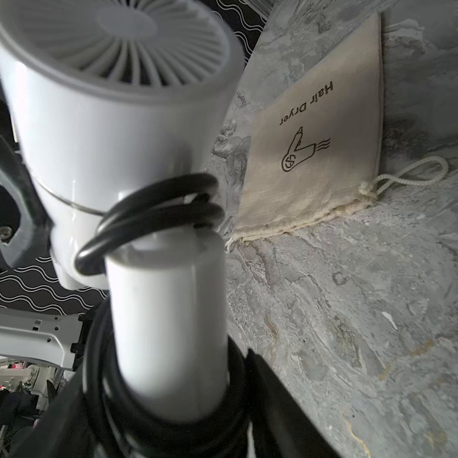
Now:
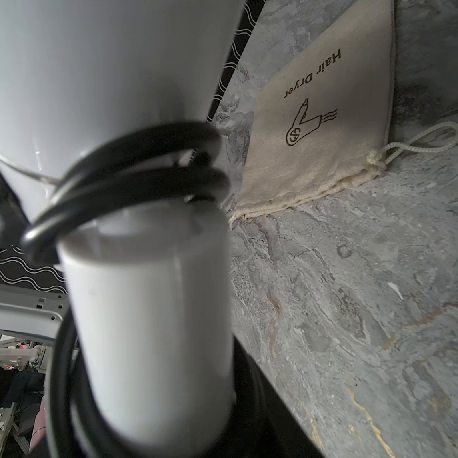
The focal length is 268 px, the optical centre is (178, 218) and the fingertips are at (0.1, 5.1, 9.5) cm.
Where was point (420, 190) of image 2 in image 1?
[410, 221]
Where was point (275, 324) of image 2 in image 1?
[273, 350]
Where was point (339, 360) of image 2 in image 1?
[336, 390]
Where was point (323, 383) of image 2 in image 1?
[320, 413]
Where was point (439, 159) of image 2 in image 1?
[428, 191]
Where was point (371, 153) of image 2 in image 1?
[363, 185]
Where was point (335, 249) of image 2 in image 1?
[330, 276]
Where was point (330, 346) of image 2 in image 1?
[327, 375]
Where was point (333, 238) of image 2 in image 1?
[328, 264]
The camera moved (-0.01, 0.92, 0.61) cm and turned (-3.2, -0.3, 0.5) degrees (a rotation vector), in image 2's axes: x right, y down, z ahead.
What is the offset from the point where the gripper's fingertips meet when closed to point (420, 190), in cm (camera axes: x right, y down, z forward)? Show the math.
Same point in image 1: (410, 221)
Lens distortion: small, but non-square pixels can throw off triangulation
Depth ≈ 21.0 cm
Right of the camera ≈ 19.1 cm
Down from the camera ≈ -2.0 cm
From the fingertips = (right, down, depth) - fingertips = (19.1, -2.0, 21.0) - (0.1, 5.1, 9.5) = (19.0, -7.1, 11.5) cm
Would the fingertips close on that exact spot? no
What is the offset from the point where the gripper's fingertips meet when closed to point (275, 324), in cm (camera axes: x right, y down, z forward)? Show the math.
Same point in image 1: (273, 350)
Lens distortion: small
Without the rotation = (273, 350) rotated by (3.2, 0.3, -0.5) degrees = (273, 331)
Shift in y = 331 - 324 = 7 px, too small to triangulate
Depth ≈ 28.7 cm
Right of the camera ≈ 10.5 cm
Down from the camera ≈ 10.6 cm
From the fingertips = (right, down, depth) - fingertips = (10.5, 10.6, 28.7) - (0.1, 5.1, 9.5) = (10.4, 5.5, 19.2) cm
Would the fingertips close on that exact spot? no
